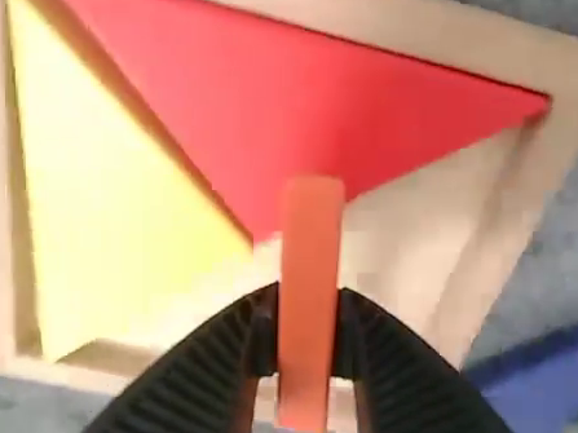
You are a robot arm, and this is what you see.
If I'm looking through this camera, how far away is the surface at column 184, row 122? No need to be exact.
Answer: The z-distance from the camera to the surface at column 184, row 122 is 12 cm.
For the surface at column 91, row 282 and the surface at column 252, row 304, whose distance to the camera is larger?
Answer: Of the surface at column 91, row 282 and the surface at column 252, row 304, the one sitting further away is the surface at column 91, row 282.
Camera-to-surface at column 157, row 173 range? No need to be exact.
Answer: The range from the camera to the surface at column 157, row 173 is 12 cm.
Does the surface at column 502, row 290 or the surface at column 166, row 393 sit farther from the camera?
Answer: Comparing how far the surface at column 502, row 290 and the surface at column 166, row 393 are from the camera, the farther is the surface at column 502, row 290.
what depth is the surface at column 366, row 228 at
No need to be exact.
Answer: The z-distance from the camera to the surface at column 366, row 228 is 14 cm.
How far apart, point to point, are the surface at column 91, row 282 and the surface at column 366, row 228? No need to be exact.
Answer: The Euclidean distance from the surface at column 91, row 282 to the surface at column 366, row 228 measures 7 cm.
